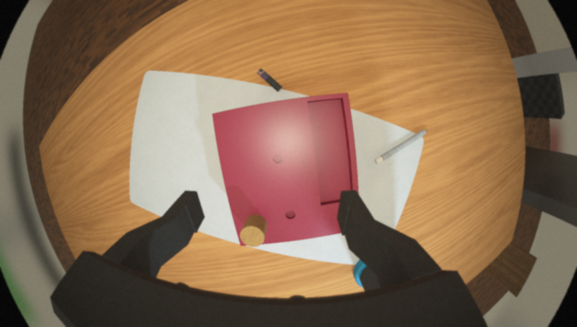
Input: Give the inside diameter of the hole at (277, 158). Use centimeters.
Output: 1.0 centimetres
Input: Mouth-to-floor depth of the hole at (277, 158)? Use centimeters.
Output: 0.3 centimetres
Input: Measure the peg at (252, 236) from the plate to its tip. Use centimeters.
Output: 2.9 centimetres
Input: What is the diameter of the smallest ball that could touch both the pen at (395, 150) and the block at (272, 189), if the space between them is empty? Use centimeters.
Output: 5.7 centimetres
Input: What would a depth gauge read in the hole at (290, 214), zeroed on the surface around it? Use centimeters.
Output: 0.5 centimetres
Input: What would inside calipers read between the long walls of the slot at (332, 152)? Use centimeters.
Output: 4.0 centimetres
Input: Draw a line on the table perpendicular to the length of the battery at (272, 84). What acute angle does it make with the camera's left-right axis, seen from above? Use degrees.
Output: 44 degrees
